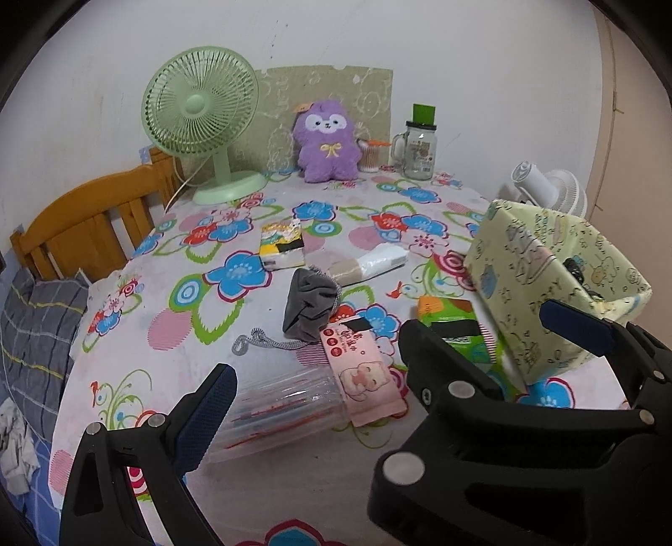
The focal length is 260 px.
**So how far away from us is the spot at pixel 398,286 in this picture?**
about 0.266 m

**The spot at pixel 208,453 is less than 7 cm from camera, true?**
no

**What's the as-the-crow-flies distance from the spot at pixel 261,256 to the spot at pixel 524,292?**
about 0.260 m

